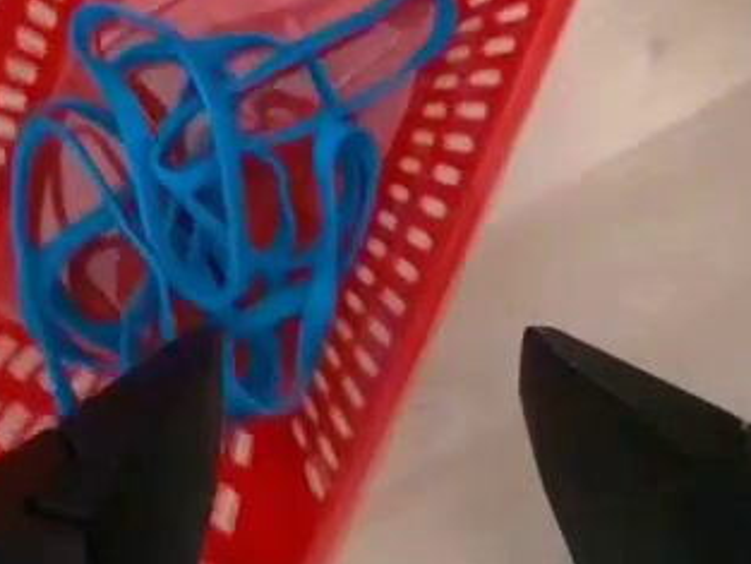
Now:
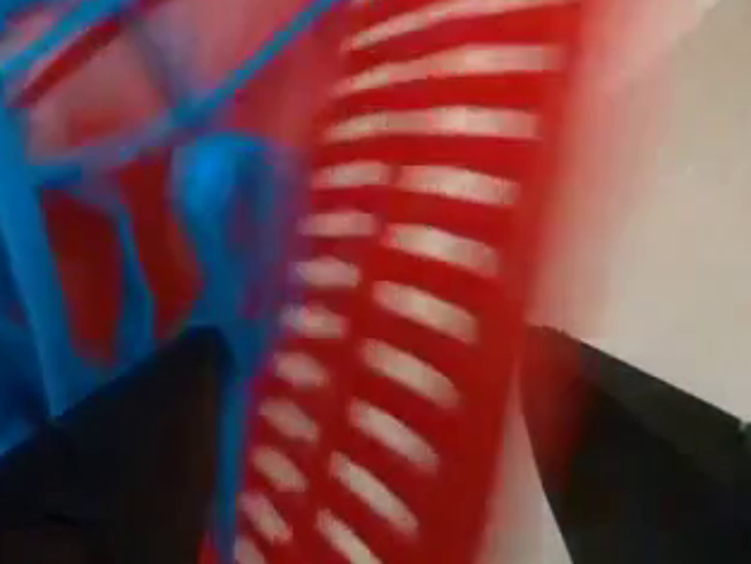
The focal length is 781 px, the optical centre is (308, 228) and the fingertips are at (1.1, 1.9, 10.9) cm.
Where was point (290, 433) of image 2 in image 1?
[353, 310]
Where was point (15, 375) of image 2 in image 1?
[206, 242]
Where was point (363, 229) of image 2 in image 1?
[410, 196]
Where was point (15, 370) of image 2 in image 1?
[206, 239]
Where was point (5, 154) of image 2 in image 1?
[227, 131]
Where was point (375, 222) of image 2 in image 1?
[415, 192]
